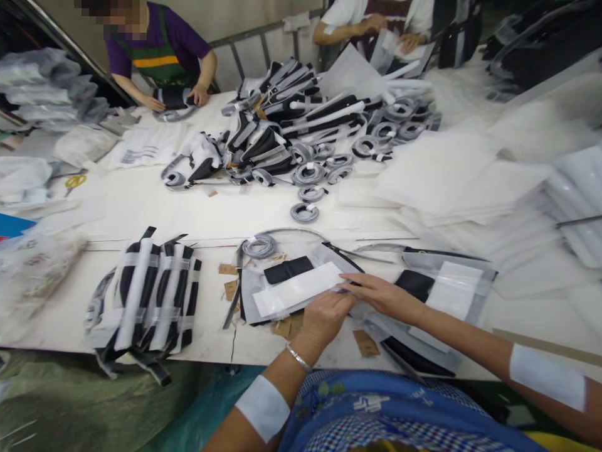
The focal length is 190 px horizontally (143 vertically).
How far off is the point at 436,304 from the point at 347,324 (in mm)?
203

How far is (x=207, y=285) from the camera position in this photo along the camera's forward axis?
1.846 feet

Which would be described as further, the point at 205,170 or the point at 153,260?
the point at 205,170

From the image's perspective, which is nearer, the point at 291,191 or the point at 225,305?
the point at 225,305

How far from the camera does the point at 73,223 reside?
28.32 inches

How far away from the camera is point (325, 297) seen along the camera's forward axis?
0.40 metres

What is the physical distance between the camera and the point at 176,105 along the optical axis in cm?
109.5

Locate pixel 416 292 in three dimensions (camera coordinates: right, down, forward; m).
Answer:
(0.276, 0.214, 0.509)

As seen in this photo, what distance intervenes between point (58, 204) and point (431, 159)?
1.51 metres

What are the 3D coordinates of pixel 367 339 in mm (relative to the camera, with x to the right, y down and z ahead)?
(149, 351, 473)

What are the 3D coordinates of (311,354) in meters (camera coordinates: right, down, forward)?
(0.015, 0.288, 0.331)

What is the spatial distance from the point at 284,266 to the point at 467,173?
559 mm

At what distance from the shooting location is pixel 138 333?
14.52 inches

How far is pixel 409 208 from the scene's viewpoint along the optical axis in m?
0.56

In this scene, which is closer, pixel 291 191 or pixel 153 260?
pixel 153 260

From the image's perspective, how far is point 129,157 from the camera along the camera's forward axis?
898mm

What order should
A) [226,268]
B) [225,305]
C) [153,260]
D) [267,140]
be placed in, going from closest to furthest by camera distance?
[153,260], [225,305], [226,268], [267,140]

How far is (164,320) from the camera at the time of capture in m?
0.41

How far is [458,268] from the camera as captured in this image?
1.574 ft

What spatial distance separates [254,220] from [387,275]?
475 mm

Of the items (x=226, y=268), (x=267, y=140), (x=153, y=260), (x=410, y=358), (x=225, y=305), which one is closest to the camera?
(x=410, y=358)

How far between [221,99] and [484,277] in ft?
4.93

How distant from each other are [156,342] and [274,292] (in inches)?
11.42
